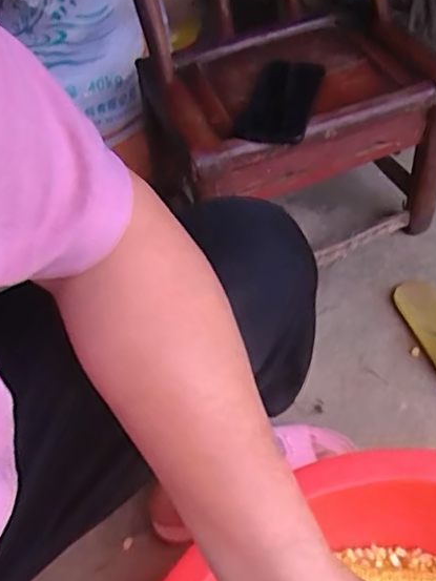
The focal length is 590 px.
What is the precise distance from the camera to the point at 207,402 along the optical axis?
1.010 feet

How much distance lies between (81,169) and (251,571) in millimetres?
203

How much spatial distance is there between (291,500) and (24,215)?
186 mm

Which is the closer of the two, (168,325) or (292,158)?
(168,325)

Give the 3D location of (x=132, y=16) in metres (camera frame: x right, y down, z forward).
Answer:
(-0.119, -0.380, 0.793)

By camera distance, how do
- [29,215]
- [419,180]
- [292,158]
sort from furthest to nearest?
[419,180] > [292,158] > [29,215]

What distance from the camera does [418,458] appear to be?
1.914ft

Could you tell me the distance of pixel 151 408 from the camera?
314 millimetres

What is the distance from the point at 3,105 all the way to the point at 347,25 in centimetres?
65.1

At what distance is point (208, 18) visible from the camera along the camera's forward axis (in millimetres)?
1189

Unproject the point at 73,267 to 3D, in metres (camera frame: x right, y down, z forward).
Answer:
(-0.072, -0.013, 0.306)

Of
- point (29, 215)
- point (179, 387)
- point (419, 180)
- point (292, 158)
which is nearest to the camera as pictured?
point (29, 215)

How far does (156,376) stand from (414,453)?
1.217 feet

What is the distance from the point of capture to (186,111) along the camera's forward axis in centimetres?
68.0

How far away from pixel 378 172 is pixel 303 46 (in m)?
0.261

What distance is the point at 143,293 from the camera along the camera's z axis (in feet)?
1.028

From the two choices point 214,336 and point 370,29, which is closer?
point 214,336

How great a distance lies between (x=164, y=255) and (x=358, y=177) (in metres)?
0.720

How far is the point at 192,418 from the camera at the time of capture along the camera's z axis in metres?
0.305

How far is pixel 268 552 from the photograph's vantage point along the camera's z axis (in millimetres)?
295

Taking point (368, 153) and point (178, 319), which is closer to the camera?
point (178, 319)

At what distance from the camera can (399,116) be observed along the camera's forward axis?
0.701 m
